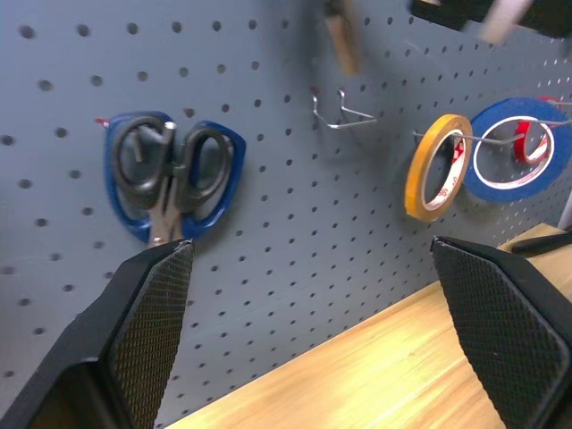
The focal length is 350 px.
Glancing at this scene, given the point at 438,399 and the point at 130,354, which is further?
the point at 438,399

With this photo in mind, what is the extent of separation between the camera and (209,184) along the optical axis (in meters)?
0.23

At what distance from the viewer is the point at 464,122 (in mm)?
324

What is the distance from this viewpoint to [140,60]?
195mm

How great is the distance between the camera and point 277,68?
0.782ft

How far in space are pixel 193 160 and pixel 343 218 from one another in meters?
0.17

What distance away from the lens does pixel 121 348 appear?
61mm

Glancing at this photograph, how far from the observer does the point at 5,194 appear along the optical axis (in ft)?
0.62

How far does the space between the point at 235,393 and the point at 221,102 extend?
273 millimetres

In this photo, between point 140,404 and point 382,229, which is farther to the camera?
point 382,229

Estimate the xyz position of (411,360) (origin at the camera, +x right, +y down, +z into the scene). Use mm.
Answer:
(133, 154, 373)

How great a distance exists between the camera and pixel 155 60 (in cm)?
19.9

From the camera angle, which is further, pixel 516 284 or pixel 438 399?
pixel 438 399

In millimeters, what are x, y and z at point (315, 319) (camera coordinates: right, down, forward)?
(31, 109, 372)

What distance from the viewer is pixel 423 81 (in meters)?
0.32

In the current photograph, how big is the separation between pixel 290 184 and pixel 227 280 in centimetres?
9.4

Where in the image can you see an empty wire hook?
(342, 111)
